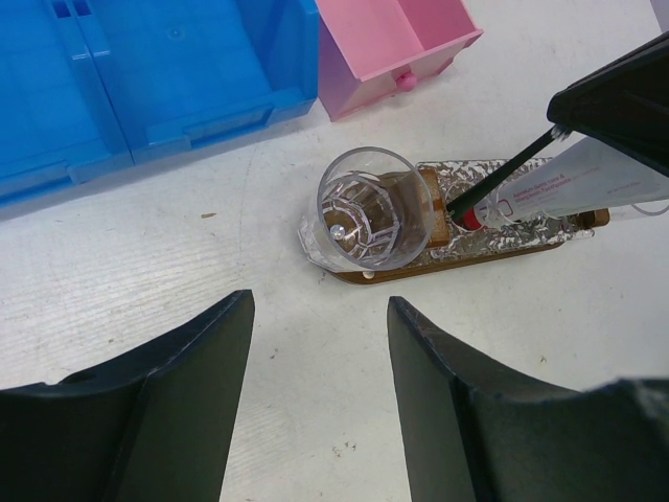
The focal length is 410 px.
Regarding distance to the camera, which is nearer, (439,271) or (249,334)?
(249,334)

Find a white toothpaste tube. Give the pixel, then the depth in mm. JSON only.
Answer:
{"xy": [585, 181], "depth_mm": 271}

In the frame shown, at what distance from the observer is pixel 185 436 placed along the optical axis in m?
0.087

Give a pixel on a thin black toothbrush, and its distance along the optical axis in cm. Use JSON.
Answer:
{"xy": [507, 173], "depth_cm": 27.2}

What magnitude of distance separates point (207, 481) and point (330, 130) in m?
0.349

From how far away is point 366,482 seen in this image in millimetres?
358

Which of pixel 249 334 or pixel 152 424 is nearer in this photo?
pixel 152 424

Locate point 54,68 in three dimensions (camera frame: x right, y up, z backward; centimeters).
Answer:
(-22.2, 15.0, -32.5)

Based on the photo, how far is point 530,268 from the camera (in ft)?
1.488

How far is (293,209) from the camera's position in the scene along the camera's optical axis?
0.375 metres

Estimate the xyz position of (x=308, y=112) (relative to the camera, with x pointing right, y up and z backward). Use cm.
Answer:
(-2.3, 13.8, -39.5)

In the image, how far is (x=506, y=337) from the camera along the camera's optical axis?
42.9 cm

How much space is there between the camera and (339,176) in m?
0.298

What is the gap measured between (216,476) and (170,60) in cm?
35.5

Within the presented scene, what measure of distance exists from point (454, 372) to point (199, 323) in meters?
0.067

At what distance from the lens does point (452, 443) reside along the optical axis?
0.221 ft

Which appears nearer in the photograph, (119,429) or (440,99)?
(119,429)

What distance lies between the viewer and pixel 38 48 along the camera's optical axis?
1.061 feet

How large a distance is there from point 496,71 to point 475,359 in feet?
1.611

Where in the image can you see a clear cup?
(374, 214)

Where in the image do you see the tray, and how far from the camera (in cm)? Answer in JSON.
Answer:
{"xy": [392, 47], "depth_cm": 43.4}
